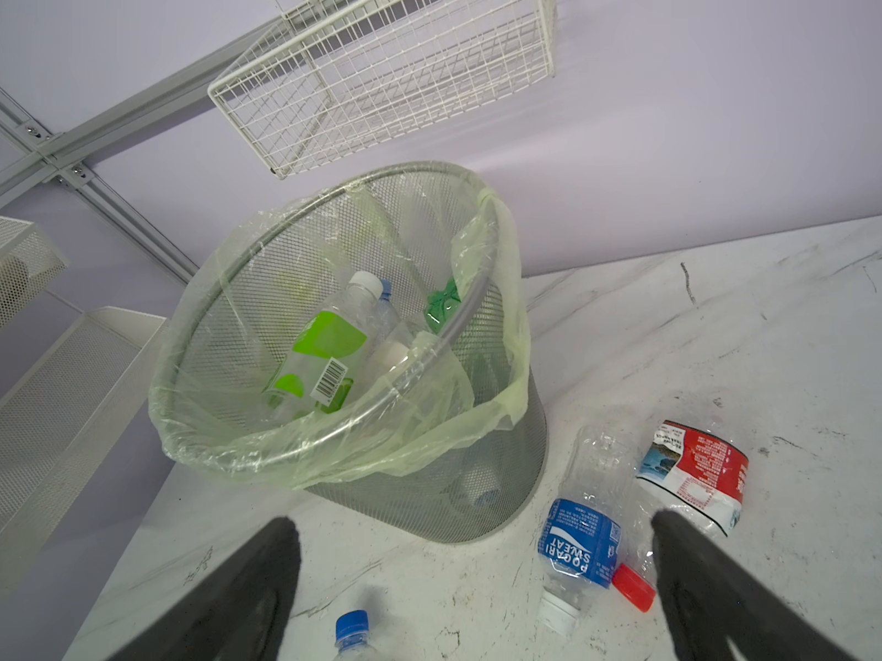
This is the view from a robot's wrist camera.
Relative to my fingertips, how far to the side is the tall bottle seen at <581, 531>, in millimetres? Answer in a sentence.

The lateral move that lines the hand up with the tall bottle seen at <581, 531> is 92 millimetres right.

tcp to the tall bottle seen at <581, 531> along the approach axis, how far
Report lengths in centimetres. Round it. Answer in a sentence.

Moving straight along its axis, the tool tip reaches the level of the tall bottle seen at <581, 531> after 14 centimetres.

